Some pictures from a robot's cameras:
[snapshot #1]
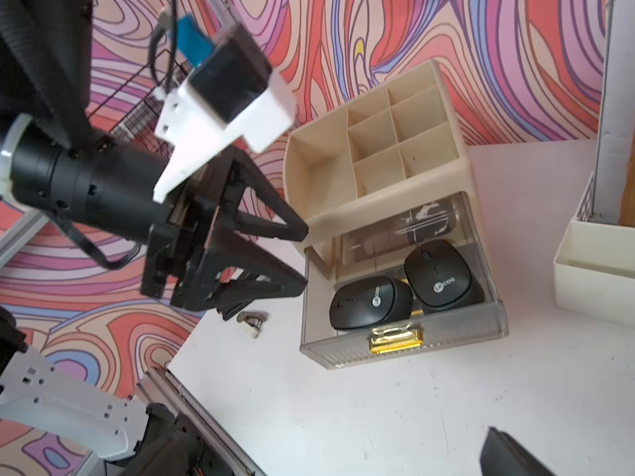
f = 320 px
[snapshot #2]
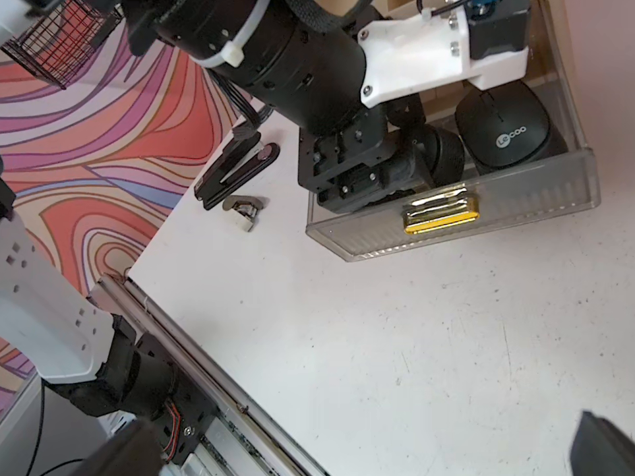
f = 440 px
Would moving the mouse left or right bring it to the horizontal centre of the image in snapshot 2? left
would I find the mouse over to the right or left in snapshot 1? right
